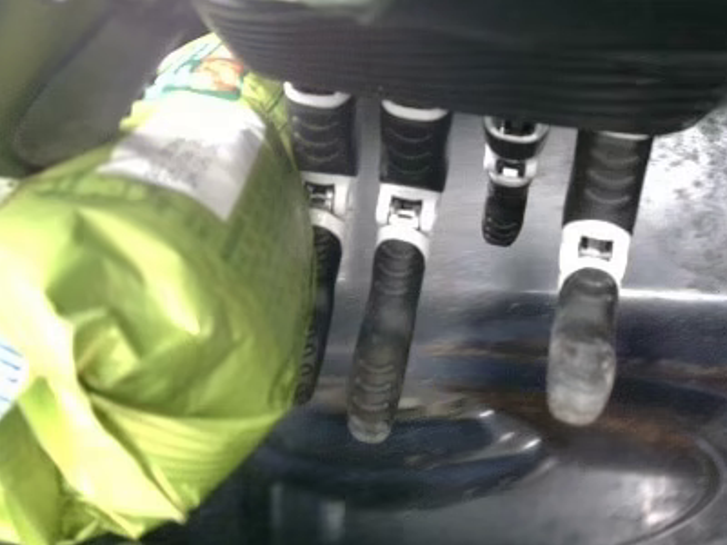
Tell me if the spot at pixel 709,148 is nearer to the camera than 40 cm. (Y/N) Y.
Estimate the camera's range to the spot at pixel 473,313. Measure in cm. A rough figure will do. 31 cm.
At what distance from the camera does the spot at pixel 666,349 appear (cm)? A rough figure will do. 25 cm.
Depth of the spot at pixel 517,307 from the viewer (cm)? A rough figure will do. 30 cm.
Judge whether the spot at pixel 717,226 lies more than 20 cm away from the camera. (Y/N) Y.
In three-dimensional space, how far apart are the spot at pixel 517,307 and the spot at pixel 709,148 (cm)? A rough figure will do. 11 cm.
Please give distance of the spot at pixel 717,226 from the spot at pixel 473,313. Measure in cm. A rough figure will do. 12 cm.
